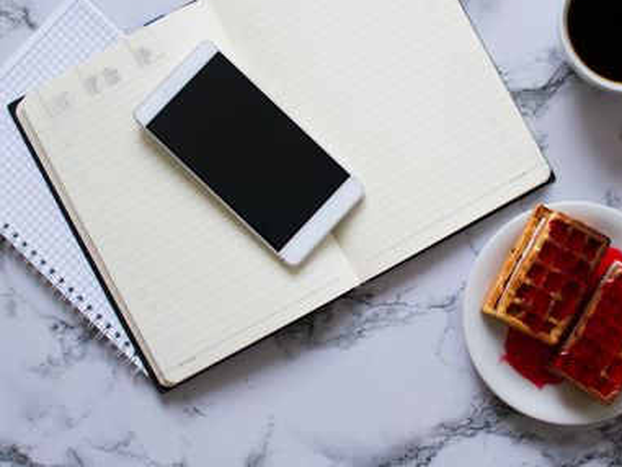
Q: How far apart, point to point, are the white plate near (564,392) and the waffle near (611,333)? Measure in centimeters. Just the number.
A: 5.6
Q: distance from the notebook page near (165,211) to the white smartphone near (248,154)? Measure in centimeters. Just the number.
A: 6.7
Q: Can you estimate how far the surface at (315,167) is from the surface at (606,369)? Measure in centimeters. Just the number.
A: 22.7
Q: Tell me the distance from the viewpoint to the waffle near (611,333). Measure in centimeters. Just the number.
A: 92.2
